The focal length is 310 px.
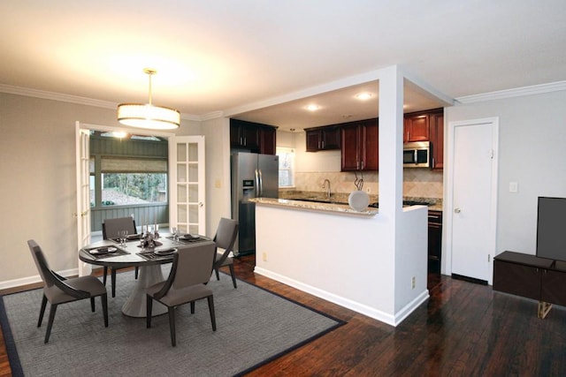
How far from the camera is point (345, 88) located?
3328 mm

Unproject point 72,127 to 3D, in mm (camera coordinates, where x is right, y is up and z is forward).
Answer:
(-2828, 822, 4168)

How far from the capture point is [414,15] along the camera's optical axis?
197 cm

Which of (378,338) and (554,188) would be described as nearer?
(378,338)

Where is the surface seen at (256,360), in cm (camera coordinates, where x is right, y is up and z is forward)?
(-20, -128, 229)

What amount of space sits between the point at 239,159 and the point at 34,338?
3381 millimetres

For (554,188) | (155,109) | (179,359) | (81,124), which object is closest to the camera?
(179,359)

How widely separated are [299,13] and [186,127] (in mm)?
3832

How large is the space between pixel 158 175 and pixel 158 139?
101cm

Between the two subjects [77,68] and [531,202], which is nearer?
[77,68]

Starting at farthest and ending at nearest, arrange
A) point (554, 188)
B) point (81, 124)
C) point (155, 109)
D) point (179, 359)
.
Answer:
point (81, 124), point (554, 188), point (155, 109), point (179, 359)

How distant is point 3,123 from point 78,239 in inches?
64.2

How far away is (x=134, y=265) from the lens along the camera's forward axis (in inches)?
102

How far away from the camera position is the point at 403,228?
9.80ft

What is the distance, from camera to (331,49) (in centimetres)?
253

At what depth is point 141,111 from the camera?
9.02 feet

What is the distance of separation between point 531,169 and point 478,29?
2.28 m

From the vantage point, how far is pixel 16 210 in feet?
12.5

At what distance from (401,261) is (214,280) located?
232 cm

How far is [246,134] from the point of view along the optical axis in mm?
5594

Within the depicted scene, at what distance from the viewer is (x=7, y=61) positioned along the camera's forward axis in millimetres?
2816

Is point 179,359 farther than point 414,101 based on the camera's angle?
No

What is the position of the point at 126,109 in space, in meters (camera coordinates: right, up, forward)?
(-1.39, 0.71, 2.76)
